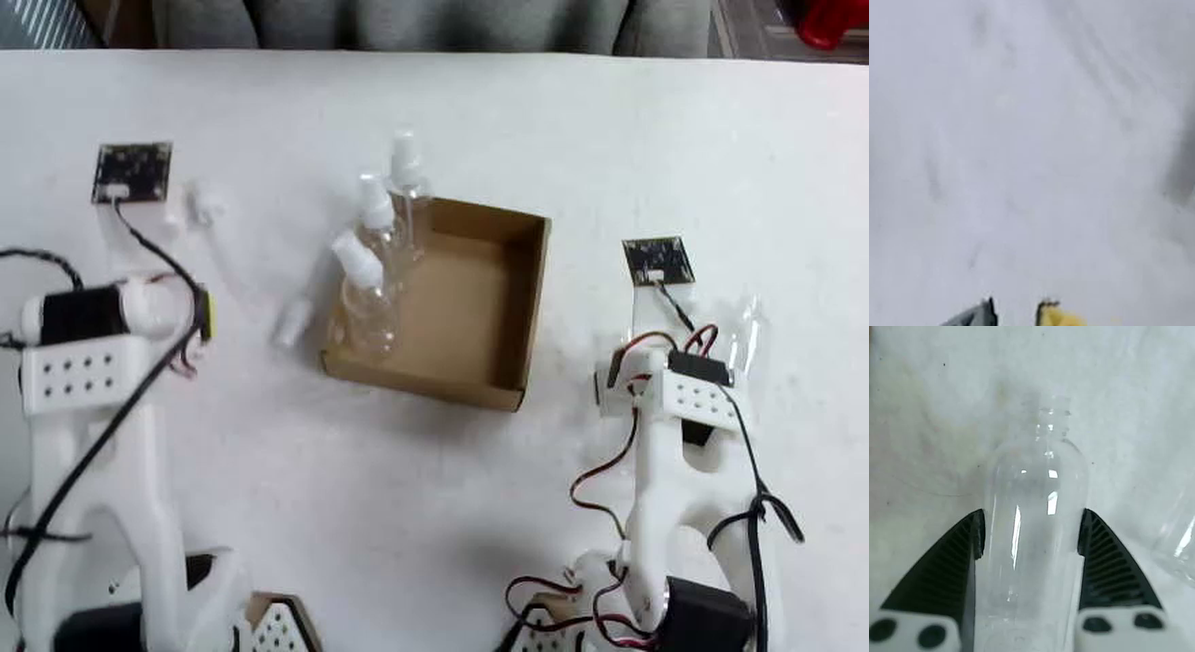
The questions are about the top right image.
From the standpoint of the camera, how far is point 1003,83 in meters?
0.231

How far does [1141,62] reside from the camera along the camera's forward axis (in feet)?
0.745

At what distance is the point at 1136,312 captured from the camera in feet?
0.732

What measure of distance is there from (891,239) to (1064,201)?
2.47 inches

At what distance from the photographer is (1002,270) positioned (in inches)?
8.97

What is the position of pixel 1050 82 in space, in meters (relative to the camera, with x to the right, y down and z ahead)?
(0.006, -0.028, 0.229)

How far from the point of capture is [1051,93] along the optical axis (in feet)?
0.752

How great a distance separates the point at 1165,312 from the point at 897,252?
0.315 feet

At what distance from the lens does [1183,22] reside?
22.7 cm

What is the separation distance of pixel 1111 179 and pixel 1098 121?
0.81 inches

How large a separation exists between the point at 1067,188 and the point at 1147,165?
0.029 meters

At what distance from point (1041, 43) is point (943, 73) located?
0.036 metres

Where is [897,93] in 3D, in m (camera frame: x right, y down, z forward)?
(-0.047, -0.024, 0.233)

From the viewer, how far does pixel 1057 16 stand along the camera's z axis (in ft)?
0.754

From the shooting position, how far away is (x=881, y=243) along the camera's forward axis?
0.232 meters

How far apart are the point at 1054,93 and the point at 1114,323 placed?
0.270 feet

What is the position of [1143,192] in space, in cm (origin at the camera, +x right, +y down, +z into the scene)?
(3.8, 1.0, 22.5)

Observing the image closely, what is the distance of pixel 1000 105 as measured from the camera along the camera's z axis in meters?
0.230
